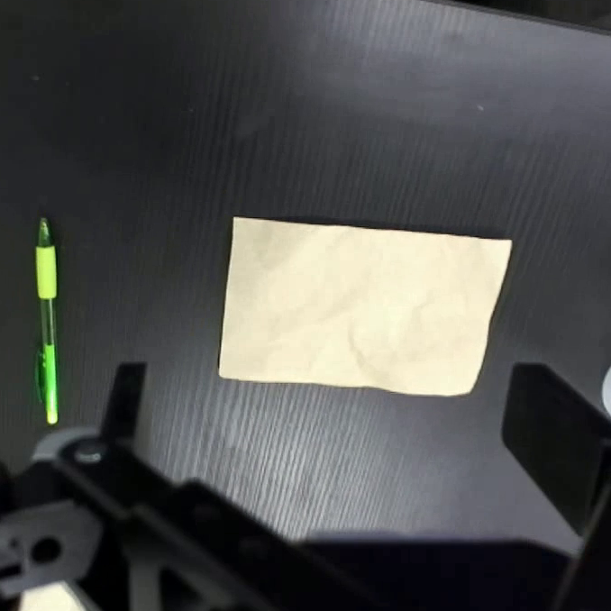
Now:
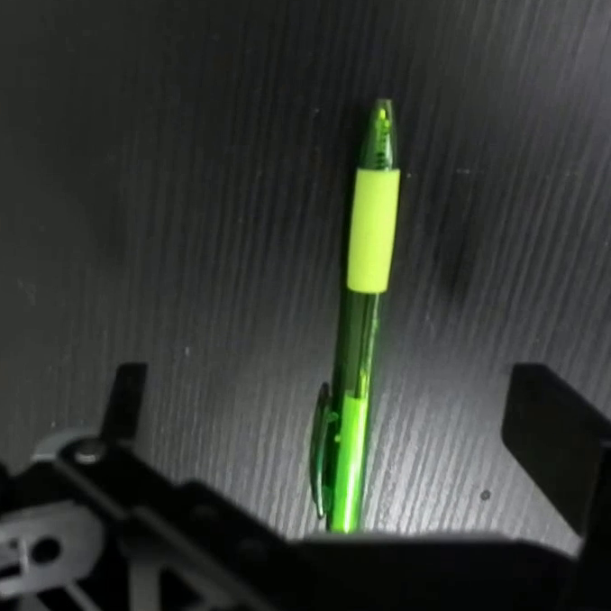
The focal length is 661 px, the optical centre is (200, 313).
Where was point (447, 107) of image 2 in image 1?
[77, 216]
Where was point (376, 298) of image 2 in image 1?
[50, 300]
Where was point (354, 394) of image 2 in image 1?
[48, 343]
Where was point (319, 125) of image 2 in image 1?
[23, 222]
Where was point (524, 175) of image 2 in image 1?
[115, 246]
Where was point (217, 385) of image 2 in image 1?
out of view
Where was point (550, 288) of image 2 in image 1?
[135, 295]
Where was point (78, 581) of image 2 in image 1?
on the gripper
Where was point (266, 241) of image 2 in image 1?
[5, 271]
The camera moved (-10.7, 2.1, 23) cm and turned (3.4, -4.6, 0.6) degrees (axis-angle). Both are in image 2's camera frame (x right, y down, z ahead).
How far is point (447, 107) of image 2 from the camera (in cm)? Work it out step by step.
In image 1: (77, 216)
Lens distortion: small
Corrected for the turn = (77, 216) rotated by (-3.4, 4.6, -0.6) degrees = (131, 258)
Disparity in x = 131 - 447 = -316 px
Pixels from centre = 131 - 200 = -69 px
Depth = (focal length * move right - pixels from centre * move ahead) / disparity = (661 * (-10.7) - (-69) * 23) / (-316) = (-7072.7 - (-1587)) / (-316) = -5485.7 / (-316) = 17.4 cm
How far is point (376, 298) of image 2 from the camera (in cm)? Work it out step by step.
In image 1: (50, 300)
Lens distortion: small
Corrected for the turn = (50, 300) rotated by (-3.4, 4.6, -0.6) degrees = (105, 340)
Disparity in x = 105 - 376 = -271 px
Pixels from centre = 105 - 200 = -95 px
Depth = (focal length * move right - pixels from centre * move ahead) / disparity = (661 * (-10.7) - (-95) * 23) / (-271) = (-7072.7 - (-2185)) / (-271) = -4887.7 / (-271) = 18.0 cm
